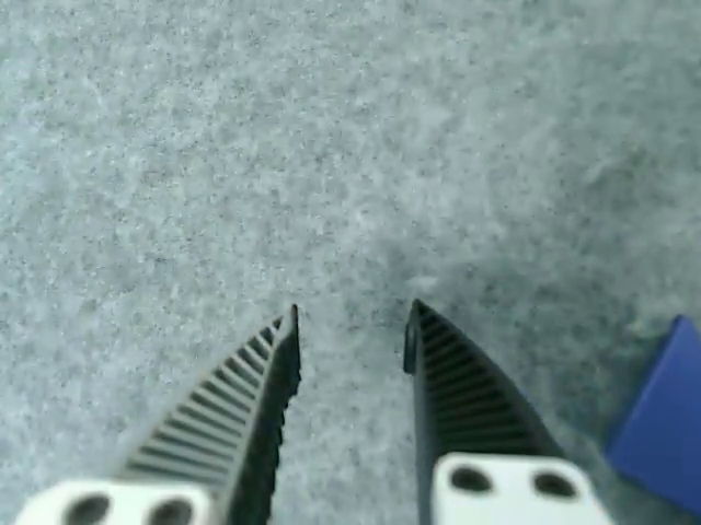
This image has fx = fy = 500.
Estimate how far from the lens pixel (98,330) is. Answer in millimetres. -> 189 millimetres
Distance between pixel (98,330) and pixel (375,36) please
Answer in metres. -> 0.149 metres
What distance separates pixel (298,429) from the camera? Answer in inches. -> 6.6 inches
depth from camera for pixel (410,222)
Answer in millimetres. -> 168 millimetres
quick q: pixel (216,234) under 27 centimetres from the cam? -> Yes
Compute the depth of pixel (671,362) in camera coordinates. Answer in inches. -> 5.5 inches
